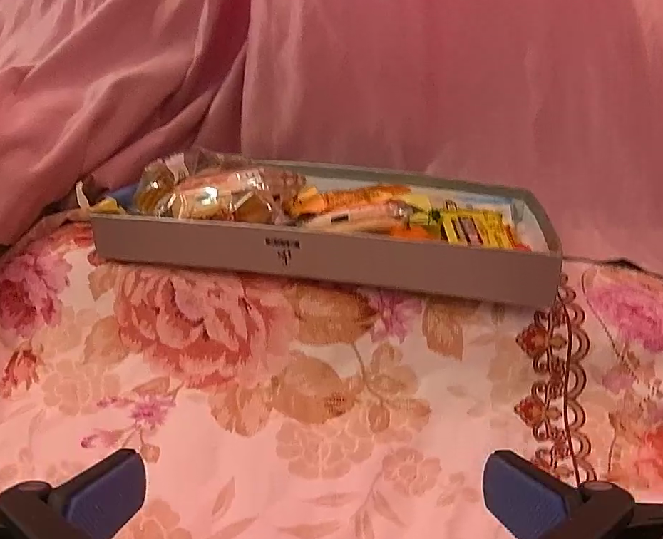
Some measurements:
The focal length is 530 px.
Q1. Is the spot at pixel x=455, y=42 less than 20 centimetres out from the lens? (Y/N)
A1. N

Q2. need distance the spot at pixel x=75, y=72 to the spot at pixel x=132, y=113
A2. ~10.2 centimetres

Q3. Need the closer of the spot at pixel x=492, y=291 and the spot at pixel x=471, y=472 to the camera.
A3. the spot at pixel x=471, y=472

